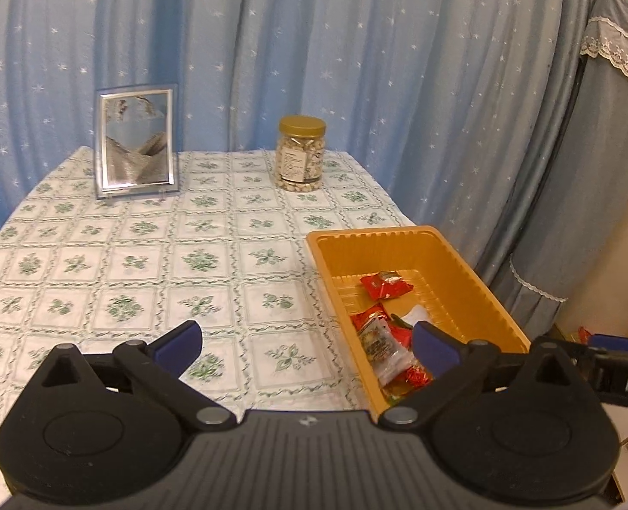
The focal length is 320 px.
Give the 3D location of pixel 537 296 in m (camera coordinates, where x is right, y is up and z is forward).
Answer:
(0.964, -0.187, 1.136)

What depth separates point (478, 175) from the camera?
1.17 metres

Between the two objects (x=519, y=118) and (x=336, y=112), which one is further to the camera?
(x=519, y=118)

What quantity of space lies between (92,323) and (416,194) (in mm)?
999

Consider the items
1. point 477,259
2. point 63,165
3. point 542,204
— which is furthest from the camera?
point 477,259

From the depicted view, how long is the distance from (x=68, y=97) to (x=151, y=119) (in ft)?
1.27

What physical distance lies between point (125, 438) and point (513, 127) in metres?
1.36

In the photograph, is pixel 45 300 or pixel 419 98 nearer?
pixel 45 300

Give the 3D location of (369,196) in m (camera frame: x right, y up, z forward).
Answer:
(0.117, 0.123, 0.664)

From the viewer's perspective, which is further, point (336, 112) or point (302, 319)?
point (336, 112)

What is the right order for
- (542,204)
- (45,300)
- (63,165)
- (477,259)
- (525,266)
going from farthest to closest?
(477,259) → (525,266) → (542,204) → (63,165) → (45,300)

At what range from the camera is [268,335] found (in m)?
0.36

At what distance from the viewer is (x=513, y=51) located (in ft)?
2.77

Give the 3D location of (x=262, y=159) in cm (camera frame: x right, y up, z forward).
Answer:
(-12.6, 23.1, 75.3)

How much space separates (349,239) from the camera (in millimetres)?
439

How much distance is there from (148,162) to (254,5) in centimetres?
45.7

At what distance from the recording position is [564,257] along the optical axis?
1000mm

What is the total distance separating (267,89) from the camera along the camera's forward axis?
785 millimetres

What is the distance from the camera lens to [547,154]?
0.99 m

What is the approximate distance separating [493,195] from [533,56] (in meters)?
0.61

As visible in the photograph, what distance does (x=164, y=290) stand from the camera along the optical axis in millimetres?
390

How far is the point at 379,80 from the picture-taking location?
84.8 centimetres

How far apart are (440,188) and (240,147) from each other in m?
0.78
